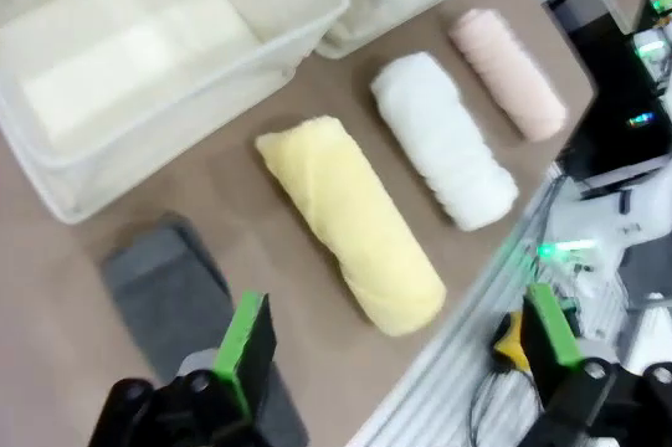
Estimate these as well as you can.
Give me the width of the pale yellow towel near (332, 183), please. Roughly 72 mm.
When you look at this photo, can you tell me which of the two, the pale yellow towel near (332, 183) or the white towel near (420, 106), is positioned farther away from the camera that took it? The white towel.
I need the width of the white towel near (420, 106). Roughly 81 mm.
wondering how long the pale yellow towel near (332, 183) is Roughly 211 mm.
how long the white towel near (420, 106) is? Roughly 207 mm.
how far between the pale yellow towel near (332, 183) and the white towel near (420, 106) Roughly 145 mm.
